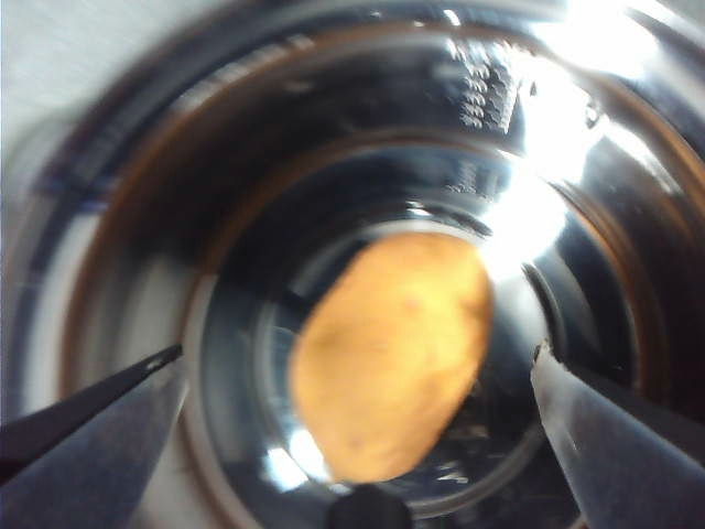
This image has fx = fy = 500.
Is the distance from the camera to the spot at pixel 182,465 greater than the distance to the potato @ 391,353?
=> Yes
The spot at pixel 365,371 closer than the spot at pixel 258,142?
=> Yes
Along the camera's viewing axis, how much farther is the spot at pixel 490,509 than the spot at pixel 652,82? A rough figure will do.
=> About 4 centimeters
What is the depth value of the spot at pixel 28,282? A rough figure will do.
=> About 15 centimeters
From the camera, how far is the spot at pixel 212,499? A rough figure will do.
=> About 19 centimeters
